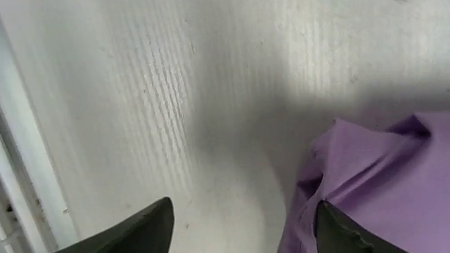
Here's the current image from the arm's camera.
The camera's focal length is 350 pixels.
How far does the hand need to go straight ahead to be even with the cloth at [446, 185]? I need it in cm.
3.4 centimetres
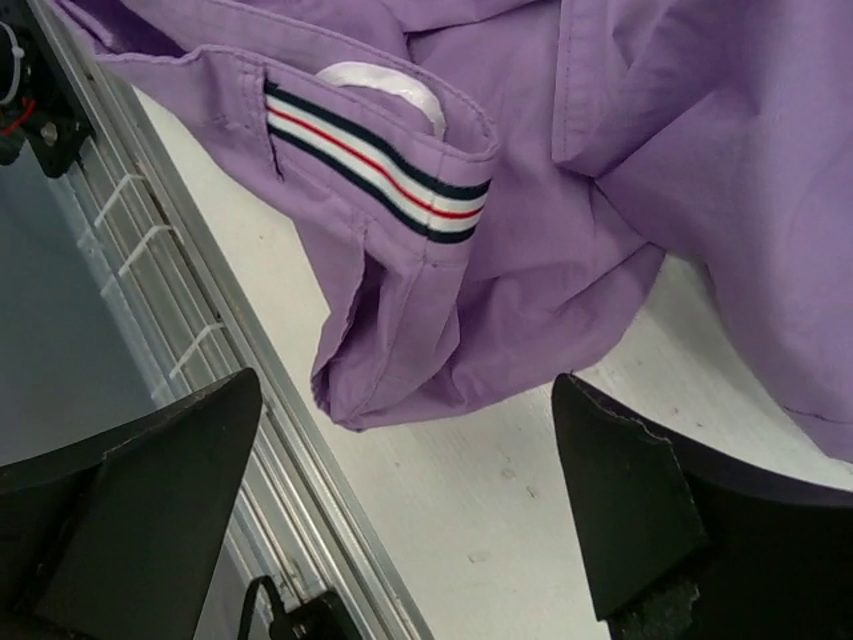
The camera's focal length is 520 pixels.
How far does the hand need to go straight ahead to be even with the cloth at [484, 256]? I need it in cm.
10.3 centimetres
